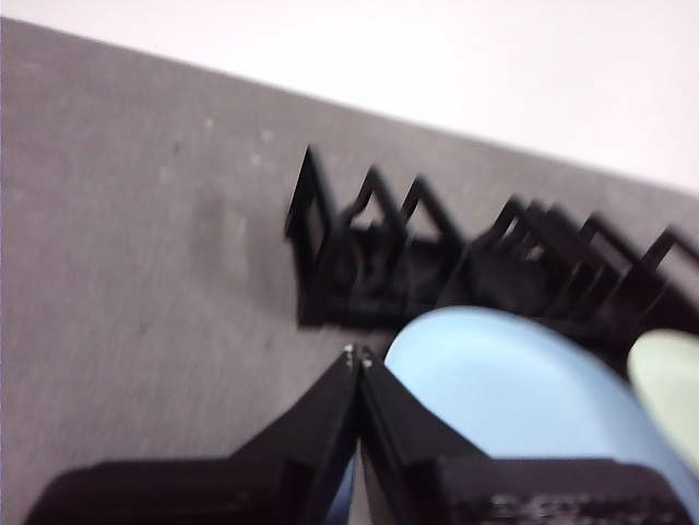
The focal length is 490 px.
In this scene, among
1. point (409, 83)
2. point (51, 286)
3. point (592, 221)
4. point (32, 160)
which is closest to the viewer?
point (51, 286)

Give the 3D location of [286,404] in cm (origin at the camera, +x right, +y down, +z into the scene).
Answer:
(-4.0, 7.9, 27.7)

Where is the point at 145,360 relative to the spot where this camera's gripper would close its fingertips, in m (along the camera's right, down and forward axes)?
(-0.115, 0.026, 0.137)

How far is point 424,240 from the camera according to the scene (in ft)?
1.493

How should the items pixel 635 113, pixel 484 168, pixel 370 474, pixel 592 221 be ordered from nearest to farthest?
pixel 370 474 < pixel 592 221 < pixel 484 168 < pixel 635 113

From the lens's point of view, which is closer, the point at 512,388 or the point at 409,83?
the point at 512,388

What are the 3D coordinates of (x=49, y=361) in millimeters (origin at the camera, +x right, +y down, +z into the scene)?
(-155, 49, 251)

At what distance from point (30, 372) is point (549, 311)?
345mm

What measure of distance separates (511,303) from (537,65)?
561mm

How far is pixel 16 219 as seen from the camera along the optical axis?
12.81 inches

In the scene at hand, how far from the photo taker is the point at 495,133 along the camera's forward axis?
2.829ft

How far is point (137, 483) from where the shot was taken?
54 mm

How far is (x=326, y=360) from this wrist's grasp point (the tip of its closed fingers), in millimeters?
186

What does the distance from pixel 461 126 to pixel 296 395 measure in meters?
0.668

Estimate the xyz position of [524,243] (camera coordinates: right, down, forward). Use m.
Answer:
(0.154, -0.018, 0.459)

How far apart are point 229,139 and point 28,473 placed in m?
0.392

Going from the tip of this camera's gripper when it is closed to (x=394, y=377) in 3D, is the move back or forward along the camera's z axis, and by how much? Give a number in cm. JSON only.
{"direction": "back", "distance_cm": 2.4}

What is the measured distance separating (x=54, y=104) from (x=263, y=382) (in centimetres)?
36.7

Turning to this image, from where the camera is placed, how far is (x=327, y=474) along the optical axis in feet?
0.274

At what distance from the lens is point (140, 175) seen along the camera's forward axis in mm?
416

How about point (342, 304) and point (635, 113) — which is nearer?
point (342, 304)

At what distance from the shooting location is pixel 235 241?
385mm

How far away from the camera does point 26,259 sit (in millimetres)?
300

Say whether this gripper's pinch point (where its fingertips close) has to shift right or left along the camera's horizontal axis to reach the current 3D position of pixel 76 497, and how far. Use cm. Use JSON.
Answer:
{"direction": "left", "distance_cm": 3.0}

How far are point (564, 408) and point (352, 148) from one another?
400 millimetres

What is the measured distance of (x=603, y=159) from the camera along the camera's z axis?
0.945 metres

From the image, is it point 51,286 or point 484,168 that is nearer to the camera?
point 51,286
